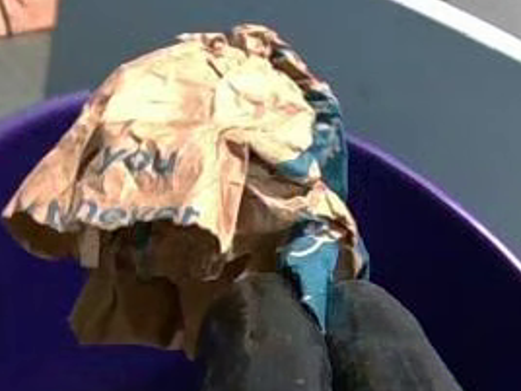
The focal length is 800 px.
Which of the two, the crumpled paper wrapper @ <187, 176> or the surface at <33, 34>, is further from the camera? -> The surface at <33, 34>
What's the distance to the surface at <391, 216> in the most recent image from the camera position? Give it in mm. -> ~382 millimetres
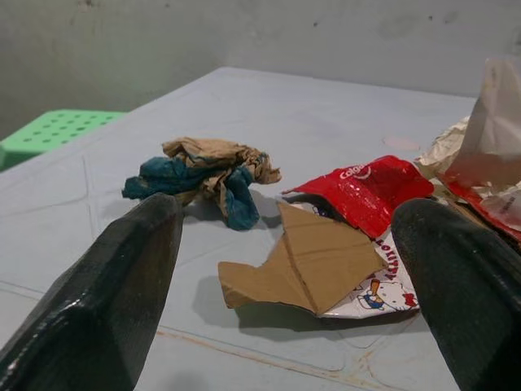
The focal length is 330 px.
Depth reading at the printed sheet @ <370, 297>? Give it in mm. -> ~195 millimetres
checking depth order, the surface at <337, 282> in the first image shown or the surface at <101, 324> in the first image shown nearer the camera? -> The surface at <337, 282> in the first image shown
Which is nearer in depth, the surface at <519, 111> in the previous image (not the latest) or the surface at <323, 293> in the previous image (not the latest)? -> The surface at <323, 293> in the previous image (not the latest)
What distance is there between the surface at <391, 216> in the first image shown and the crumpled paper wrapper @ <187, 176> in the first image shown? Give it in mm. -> ~281 millimetres
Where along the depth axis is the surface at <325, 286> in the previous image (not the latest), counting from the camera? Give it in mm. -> ~103 millimetres
